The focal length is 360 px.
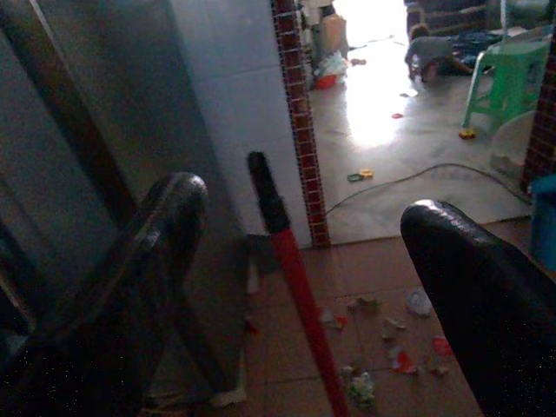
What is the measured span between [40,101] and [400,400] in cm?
99.4

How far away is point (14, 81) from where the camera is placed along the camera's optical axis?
48.8cm

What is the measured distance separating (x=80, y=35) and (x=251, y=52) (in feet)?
2.09

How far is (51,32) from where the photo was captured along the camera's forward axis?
18.35 inches

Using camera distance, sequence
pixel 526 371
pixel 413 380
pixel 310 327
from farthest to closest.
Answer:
pixel 413 380
pixel 310 327
pixel 526 371

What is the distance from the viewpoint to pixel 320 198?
4.385 feet

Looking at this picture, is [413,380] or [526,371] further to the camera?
[413,380]

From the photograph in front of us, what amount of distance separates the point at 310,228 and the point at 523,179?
92.6 cm

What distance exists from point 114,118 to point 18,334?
0.45m

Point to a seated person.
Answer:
(425, 53)

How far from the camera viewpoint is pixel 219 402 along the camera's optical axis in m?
0.95

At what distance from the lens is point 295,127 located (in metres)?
1.21

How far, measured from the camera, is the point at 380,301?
116.4cm

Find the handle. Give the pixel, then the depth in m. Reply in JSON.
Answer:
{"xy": [290, 277], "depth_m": 0.329}

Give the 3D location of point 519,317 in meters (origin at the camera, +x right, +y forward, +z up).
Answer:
(0.041, 0.061, -0.019)

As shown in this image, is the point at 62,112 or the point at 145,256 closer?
the point at 145,256

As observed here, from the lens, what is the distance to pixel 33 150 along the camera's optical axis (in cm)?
54.1

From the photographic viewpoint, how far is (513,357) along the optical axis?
62 millimetres

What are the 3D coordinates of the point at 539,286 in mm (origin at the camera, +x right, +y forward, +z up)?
(46, 62, -14)
